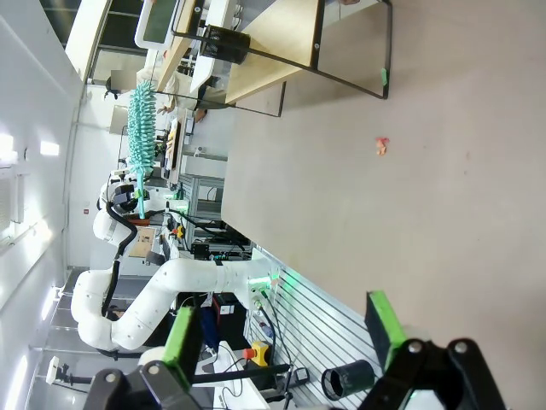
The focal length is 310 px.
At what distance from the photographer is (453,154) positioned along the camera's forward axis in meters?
0.37

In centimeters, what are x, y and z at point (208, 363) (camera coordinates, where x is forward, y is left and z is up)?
(119.3, 28.1, -65.5)

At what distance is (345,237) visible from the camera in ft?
1.86

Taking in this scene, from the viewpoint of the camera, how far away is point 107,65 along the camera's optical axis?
15.440 feet

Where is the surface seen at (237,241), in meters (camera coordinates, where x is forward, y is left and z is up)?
(2.903, 0.345, -0.284)

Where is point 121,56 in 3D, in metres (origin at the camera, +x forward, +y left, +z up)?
(4.761, 2.862, 2.908)

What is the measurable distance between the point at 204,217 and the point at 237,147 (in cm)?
146.1

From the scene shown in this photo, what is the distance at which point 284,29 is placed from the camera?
0.49m

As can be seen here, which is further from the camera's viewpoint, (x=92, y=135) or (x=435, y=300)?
(x=92, y=135)

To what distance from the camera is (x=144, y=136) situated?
80.6cm

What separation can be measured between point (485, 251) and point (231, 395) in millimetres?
1133

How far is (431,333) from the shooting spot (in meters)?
0.37

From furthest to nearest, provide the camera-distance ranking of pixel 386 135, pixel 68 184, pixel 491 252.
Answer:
pixel 68 184 → pixel 386 135 → pixel 491 252

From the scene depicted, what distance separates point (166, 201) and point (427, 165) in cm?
230.6

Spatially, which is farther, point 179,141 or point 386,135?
point 179,141

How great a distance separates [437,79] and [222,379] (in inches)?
30.24

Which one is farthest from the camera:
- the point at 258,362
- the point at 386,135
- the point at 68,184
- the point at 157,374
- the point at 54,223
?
the point at 68,184

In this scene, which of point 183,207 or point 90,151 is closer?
point 183,207

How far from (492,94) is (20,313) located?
14.114 feet

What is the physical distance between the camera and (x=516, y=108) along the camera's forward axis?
27.6cm

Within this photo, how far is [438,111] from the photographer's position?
1.272ft

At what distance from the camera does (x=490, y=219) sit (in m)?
0.31

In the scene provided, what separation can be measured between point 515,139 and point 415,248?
0.21m
